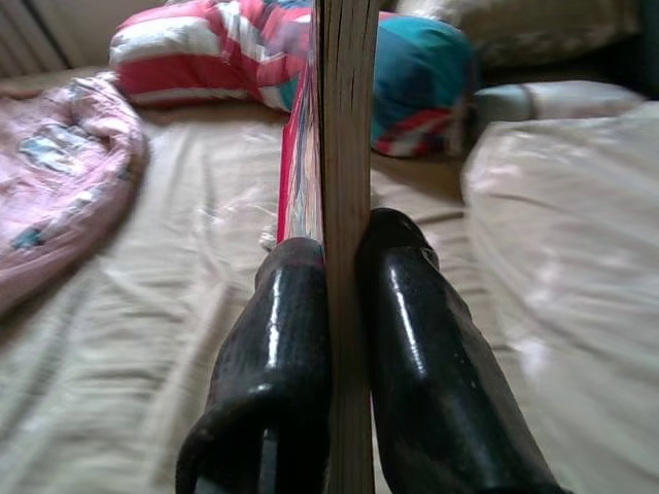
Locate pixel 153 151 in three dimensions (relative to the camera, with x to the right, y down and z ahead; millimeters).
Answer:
(-312, -162, 739)

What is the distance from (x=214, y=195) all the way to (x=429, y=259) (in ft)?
1.888

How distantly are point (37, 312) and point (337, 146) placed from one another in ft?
1.822

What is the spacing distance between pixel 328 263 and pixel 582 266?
31.4cm

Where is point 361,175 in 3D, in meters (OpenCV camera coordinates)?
(0.007, -0.013, 0.080)

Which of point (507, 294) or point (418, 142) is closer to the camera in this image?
point (507, 294)

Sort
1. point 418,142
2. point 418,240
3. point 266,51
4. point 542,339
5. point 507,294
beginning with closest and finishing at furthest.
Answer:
point 418,240 → point 542,339 → point 507,294 → point 418,142 → point 266,51

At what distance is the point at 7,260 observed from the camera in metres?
0.500

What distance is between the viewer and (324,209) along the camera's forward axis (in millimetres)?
77

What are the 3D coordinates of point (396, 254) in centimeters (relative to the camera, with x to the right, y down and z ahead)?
(1.2, 0.2, 7.3)

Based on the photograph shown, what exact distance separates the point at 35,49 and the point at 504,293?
131.6 centimetres

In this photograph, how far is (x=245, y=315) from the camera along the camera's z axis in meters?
0.066

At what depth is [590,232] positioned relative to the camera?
1.103 feet

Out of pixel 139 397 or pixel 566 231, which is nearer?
pixel 566 231

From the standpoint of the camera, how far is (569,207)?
0.360 m

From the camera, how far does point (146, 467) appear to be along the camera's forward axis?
34.4 centimetres

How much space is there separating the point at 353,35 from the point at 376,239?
0.120 ft

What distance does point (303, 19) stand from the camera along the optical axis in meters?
0.633

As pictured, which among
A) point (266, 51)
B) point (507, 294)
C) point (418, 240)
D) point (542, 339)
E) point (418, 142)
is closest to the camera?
point (418, 240)

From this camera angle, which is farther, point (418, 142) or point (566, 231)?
point (418, 142)

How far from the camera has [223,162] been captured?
2.222 feet

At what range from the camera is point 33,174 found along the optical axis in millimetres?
714

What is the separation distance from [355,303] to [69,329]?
1.642 feet
